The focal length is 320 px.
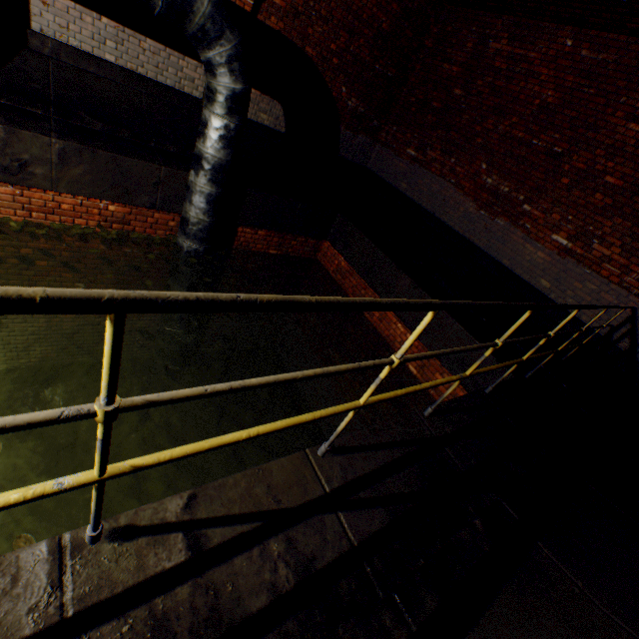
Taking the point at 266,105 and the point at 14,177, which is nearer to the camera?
the point at 14,177

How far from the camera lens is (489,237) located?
679 centimetres

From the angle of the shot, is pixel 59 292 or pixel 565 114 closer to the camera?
pixel 59 292

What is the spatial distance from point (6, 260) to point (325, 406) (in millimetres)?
6278

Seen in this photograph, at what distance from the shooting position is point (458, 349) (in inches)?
80.4

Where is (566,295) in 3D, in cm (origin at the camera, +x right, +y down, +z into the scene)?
(447, -44, 578)

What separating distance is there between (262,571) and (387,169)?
930 cm

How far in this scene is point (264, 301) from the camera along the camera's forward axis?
862 mm

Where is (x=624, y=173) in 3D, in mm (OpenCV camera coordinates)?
(4926, -2362, 5160)

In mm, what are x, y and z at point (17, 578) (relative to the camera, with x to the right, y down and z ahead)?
(-1118, 959, 1183)

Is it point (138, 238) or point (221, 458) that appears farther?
point (221, 458)

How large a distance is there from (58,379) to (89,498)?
2325 mm

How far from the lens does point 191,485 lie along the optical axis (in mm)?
6340

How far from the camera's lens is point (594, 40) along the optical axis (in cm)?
541

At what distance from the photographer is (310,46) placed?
660cm

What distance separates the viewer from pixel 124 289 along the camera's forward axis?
5.82 meters

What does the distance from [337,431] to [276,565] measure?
0.74 meters

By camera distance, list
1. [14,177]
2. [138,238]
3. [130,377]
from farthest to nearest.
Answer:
1. [130,377]
2. [138,238]
3. [14,177]

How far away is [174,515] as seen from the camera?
60.4 inches

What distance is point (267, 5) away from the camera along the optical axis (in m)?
5.84

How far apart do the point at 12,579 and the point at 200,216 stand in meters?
4.82

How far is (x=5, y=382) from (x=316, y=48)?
29.0 ft

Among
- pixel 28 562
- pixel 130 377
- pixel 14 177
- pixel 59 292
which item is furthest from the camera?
pixel 130 377
